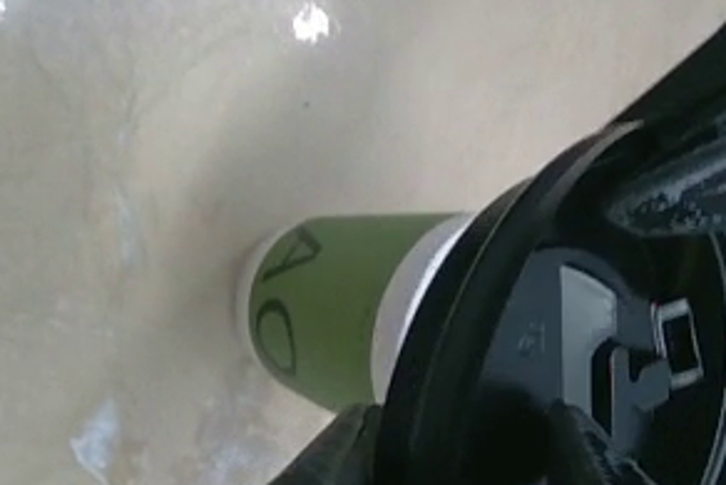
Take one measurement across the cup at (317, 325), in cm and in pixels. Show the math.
Physical size ~ 6.5 cm
Endpoints: (287, 387), (370, 217)
Size in pixels = sqrt((370 - 287)**2 + (387 - 217)**2) = 189 px
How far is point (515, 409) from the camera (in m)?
0.148
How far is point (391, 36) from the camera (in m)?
0.381
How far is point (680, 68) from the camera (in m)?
0.145
